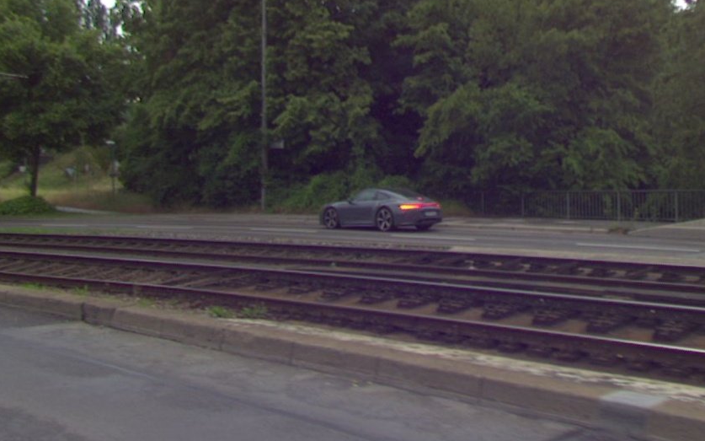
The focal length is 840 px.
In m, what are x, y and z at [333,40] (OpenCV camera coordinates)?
(-0.70, -7.17, 34.59)

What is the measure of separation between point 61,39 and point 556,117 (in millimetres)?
28394

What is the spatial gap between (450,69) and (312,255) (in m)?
18.5

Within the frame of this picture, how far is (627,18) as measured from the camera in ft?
112

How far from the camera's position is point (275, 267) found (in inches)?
582

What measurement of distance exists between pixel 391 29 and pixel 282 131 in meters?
6.75

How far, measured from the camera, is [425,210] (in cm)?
2429

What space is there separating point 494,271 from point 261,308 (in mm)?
4659

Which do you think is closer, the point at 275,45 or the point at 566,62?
the point at 566,62

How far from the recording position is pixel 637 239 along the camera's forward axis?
70.6ft

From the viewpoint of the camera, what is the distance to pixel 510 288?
1077 centimetres

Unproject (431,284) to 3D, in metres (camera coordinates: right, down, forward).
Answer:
(1.12, 0.86, 11.70)

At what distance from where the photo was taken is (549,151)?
31294 millimetres

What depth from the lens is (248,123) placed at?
36846 mm

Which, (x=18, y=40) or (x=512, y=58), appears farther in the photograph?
(x=18, y=40)

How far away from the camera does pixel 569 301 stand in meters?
9.02

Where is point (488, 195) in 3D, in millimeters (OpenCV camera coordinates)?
(5245, -943, 31815)

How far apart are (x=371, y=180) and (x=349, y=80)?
14.0 ft

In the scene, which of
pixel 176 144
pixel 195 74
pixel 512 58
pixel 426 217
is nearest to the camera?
pixel 426 217

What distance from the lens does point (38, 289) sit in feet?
41.8

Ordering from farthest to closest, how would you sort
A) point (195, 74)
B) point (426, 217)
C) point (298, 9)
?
point (195, 74), point (298, 9), point (426, 217)

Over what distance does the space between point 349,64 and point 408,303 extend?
2596 cm

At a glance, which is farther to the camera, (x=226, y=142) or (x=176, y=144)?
(x=176, y=144)
